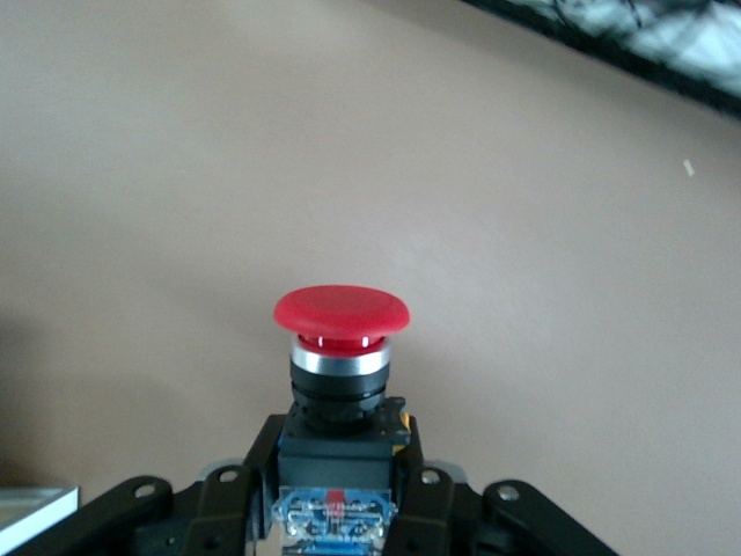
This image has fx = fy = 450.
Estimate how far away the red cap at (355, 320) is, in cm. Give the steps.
Actual span ≈ 3.9 cm
Opposite edges: (276, 320), (409, 320)
Span in the image = 409 - 276 = 133 px
Depth = focal length · actual span / span in the image = 450 · 3.9 / 133 = 13.2 cm
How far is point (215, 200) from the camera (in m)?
0.440
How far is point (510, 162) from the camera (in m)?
0.418
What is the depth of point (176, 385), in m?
0.438
